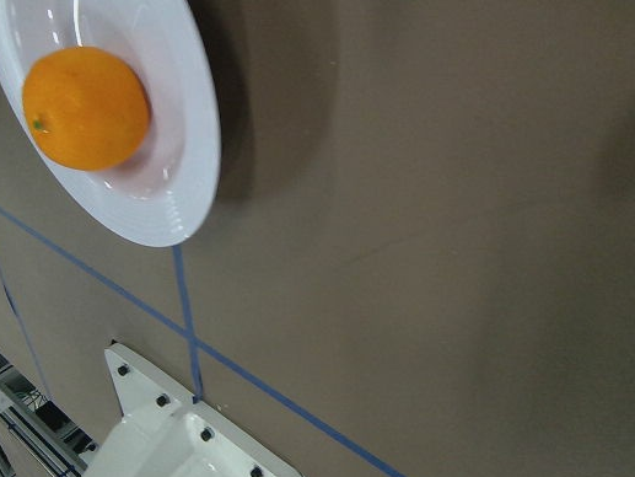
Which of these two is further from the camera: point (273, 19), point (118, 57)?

point (118, 57)

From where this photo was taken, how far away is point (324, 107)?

10.3 inches

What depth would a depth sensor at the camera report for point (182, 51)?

10.0 inches

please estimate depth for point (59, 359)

29.5 inches

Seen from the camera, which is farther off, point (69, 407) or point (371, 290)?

point (69, 407)

